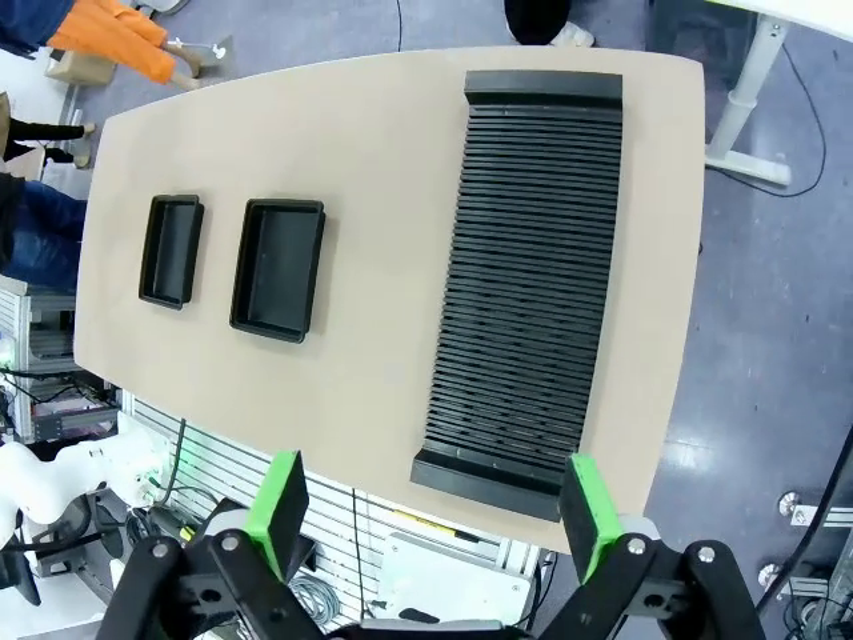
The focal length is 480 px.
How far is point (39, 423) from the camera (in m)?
1.553
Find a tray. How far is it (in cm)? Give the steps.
Position in the image: (283, 230)
Endpoints: (267, 337), (286, 201)
Size in the image = √((286 − 267)² + (337 − 201)²) = 137 px
Real size ≈ 19.2 cm
Distance = focal length × real size / size in the image = 480 × 19.2 / 137 = 67.3 cm
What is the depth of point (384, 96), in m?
0.590
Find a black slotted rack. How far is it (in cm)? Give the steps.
Position in the image: (528, 274)
Endpoints: (446, 279), (603, 301)
Size in the image = √((603 − 446)² + (301 − 279)²) = 159 px
Real size ≈ 17.6 cm
Distance = focal length × real size / size in the image = 480 × 17.6 / 159 = 53.1 cm
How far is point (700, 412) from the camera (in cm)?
121.5
